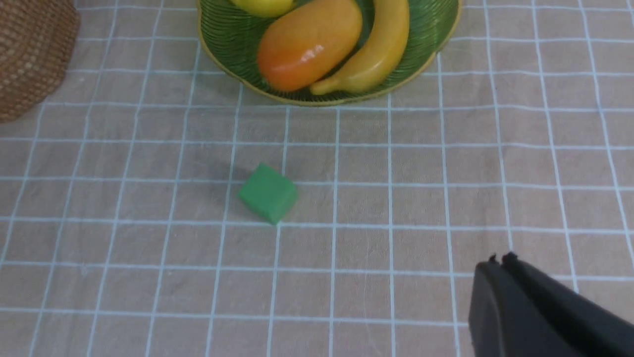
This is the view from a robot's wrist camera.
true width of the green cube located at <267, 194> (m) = 0.04
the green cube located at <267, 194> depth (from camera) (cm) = 36
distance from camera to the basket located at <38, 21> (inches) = 16
